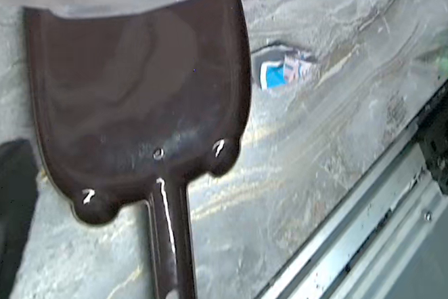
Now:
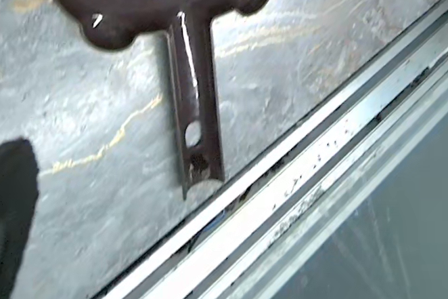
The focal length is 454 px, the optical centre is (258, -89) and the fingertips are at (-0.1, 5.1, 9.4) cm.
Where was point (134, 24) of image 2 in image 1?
[118, 196]
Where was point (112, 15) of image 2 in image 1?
[100, 189]
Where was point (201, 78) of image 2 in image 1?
[178, 244]
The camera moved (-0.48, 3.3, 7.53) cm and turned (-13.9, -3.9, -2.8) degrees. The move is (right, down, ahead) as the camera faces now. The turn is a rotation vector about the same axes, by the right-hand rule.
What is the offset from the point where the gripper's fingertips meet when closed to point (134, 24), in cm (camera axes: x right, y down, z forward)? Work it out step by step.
Same point in image 1: (118, 196)
Lens distortion: small, but non-square pixels can throw off triangulation
Estimated depth ≈ 27.3 cm
Right of the camera ≈ -7.5 cm
Down from the camera ≈ 6.3 cm
Offset = (right, down, depth) − fingertips = (-7.5, 6.3, 27.3) − (-0.1, 5.1, 9.4) = (-7.4, 1.2, 17.9) cm
Between the fingers? no
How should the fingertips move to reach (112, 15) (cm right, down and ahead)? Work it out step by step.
Same point in image 1: (100, 189)
Lens distortion: small, but non-square pixels can throw off triangulation
Estimated depth ≈ 26.7 cm
Right of the camera ≈ -8.6 cm
Down from the camera ≈ 5.7 cm
Offset = (right, down, depth) − fingertips = (-8.6, 5.7, 26.7) − (-0.1, 5.1, 9.4) = (-8.5, 0.6, 17.3) cm
Between the fingers? no
